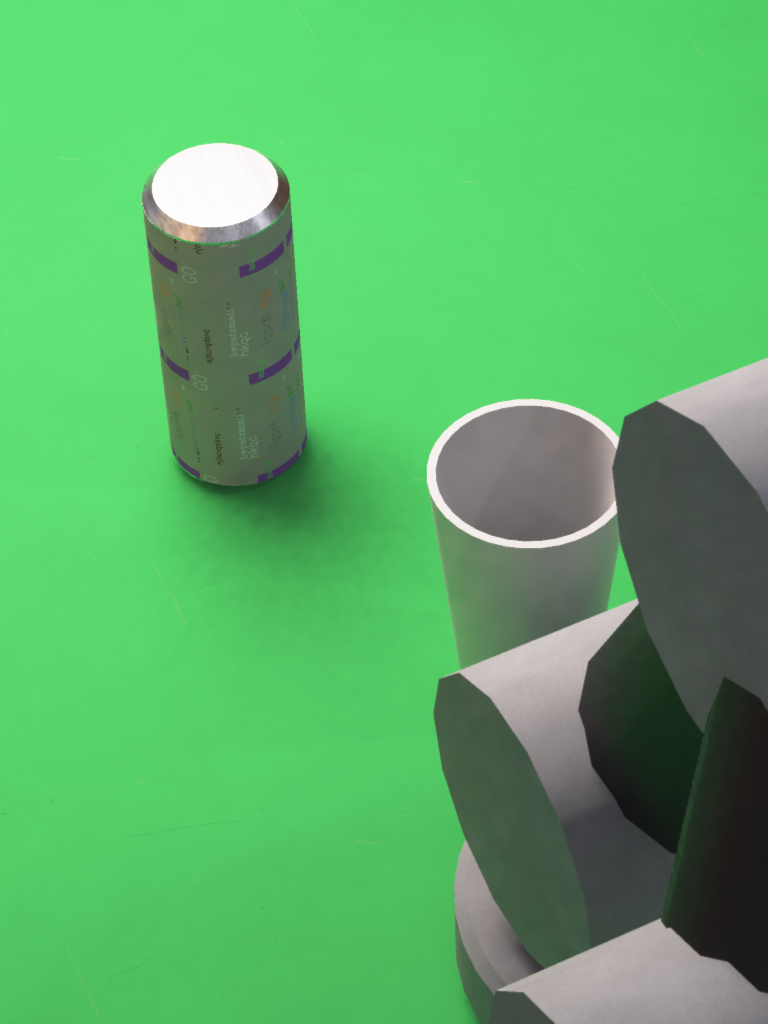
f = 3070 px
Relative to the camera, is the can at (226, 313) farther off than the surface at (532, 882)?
yes
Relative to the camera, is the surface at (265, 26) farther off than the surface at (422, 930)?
yes
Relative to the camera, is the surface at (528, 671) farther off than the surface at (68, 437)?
no
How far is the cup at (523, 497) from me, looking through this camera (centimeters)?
108.1 centimeters
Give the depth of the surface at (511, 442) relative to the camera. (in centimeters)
106.3 centimeters
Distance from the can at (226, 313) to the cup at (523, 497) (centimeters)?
12.7 centimeters
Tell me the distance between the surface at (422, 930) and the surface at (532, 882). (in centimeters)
10.8 centimeters
